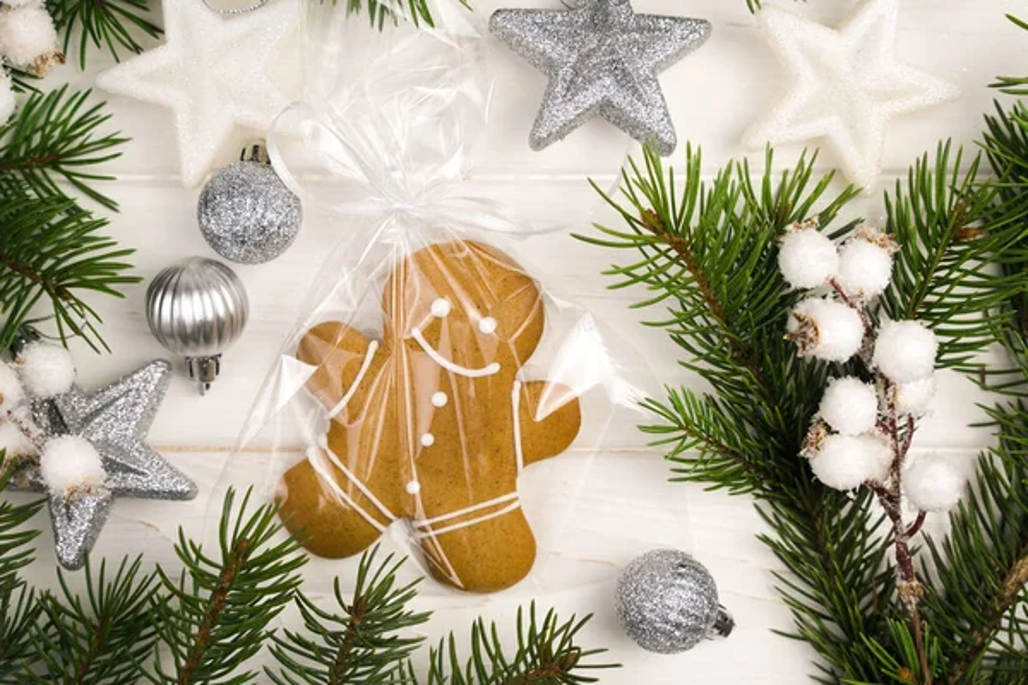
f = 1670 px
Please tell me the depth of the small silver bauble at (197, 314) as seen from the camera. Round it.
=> That's 53 centimeters.
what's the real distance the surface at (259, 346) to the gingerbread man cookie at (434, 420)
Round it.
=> Close to 7 centimeters.
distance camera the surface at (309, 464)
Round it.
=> Around 54 centimeters.
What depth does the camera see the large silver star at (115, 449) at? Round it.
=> It's roughly 55 centimeters from the lens.
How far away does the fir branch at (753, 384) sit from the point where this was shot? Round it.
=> I'd estimate 54 centimeters.
